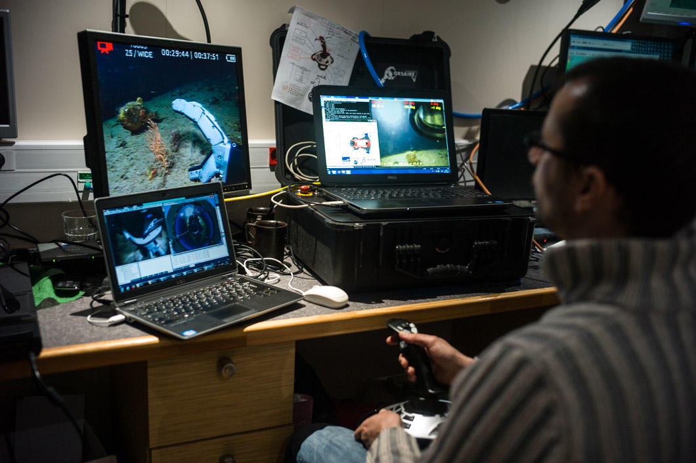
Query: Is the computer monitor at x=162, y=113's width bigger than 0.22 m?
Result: Yes.
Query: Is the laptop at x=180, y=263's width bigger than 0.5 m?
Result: No.
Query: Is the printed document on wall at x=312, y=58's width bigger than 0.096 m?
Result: Yes.
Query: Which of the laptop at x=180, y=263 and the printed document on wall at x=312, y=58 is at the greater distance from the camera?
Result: The printed document on wall.
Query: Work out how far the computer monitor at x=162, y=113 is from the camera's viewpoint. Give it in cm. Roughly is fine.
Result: 154 cm.
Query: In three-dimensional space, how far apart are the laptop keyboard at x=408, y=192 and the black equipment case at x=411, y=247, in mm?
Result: 226 mm.
